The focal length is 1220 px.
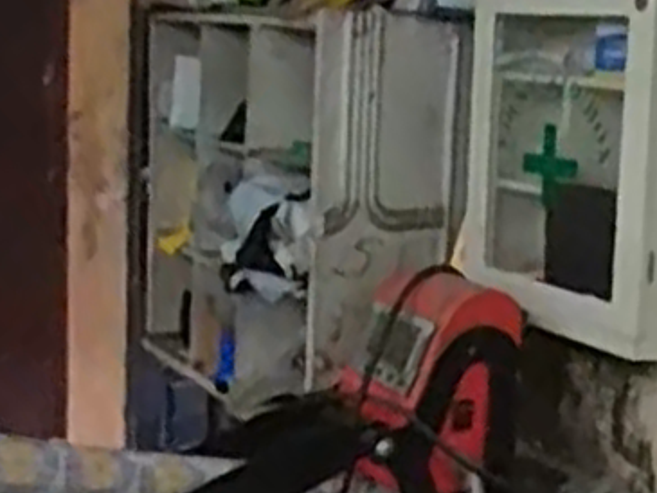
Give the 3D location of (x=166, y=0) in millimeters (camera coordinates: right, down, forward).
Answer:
(-241, -368, 1851)

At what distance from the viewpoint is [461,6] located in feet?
4.802

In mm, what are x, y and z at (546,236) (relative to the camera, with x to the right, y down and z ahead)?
(240, -11, 1328)

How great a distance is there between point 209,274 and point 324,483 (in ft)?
1.749

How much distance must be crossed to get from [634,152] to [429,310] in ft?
0.870

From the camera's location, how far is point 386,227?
4.975ft

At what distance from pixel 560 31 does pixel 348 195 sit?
1.093ft

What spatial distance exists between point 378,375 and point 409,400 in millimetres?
41

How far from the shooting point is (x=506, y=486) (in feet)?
4.338

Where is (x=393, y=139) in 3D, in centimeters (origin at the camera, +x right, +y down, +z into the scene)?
(7.9, -13.0, 147.5)

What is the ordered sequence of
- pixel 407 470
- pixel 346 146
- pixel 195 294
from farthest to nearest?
pixel 195 294, pixel 346 146, pixel 407 470

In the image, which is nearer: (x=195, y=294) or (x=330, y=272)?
(x=330, y=272)

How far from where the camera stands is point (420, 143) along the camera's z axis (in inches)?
58.90

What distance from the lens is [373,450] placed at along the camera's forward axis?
1.244 metres

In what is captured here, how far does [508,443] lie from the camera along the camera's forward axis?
130.6 cm

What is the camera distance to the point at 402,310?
4.139 ft

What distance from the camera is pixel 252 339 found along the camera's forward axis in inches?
62.10

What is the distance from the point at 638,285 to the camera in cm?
121.5

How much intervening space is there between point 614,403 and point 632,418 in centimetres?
4.9

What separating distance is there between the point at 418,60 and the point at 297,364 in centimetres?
43.6

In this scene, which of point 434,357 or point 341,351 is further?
point 341,351

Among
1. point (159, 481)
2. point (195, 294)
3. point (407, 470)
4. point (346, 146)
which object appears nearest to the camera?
point (159, 481)
